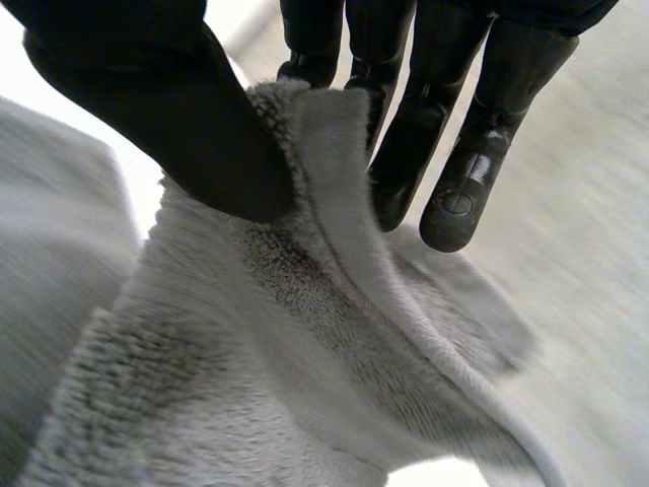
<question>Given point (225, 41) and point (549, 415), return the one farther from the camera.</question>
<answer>point (225, 41)</answer>
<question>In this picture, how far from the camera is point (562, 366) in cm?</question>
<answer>49.8</answer>
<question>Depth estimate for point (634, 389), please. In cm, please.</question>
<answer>46.1</answer>
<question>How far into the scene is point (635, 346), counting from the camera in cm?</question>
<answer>46.5</answer>
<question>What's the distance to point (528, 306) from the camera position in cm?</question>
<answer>52.7</answer>
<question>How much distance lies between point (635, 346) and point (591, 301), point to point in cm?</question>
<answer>6.5</answer>
